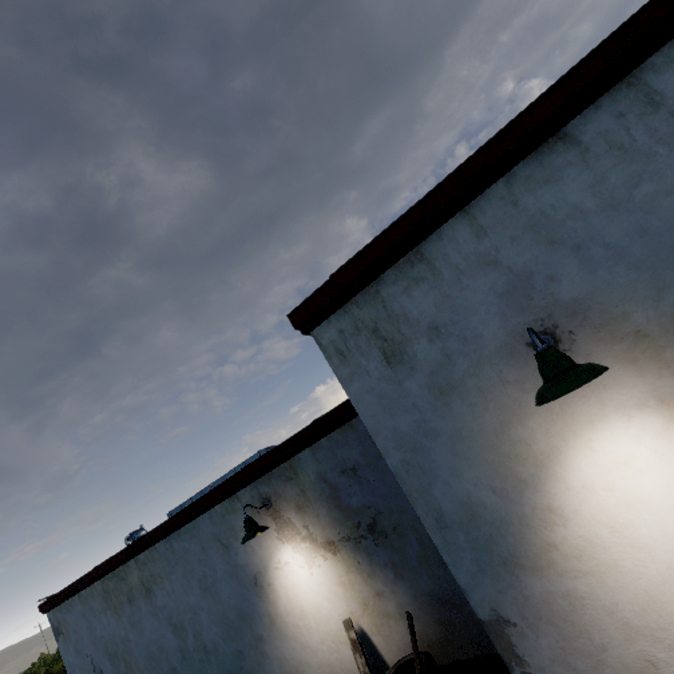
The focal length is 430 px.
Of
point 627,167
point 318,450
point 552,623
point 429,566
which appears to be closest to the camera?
point 627,167

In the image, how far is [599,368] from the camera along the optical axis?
2516 mm

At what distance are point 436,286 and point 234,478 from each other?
476 cm

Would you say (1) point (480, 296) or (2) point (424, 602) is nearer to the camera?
(1) point (480, 296)

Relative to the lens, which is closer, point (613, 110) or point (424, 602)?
point (613, 110)

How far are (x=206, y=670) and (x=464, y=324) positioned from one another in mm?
7846

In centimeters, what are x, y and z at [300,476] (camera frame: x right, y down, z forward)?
(-54, 206, 616)

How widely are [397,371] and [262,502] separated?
397 cm

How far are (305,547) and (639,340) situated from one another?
5094 millimetres

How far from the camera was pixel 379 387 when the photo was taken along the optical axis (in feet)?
12.5

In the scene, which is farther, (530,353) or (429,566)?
(429,566)

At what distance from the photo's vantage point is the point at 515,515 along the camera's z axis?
330cm

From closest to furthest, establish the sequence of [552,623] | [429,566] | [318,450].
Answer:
[552,623]
[429,566]
[318,450]

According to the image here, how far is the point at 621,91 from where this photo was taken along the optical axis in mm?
2964

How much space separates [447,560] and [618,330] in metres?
2.23

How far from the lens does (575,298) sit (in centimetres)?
310

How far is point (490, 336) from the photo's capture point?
3.37 meters

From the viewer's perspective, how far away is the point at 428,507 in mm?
3619

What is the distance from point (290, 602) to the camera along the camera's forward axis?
630 centimetres

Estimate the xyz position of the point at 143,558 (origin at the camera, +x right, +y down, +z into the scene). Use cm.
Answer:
(-375, 431, 793)

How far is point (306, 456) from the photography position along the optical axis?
20.0ft

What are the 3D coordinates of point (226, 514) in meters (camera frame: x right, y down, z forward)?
(-1.83, 2.95, 6.87)

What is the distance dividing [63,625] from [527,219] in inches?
493
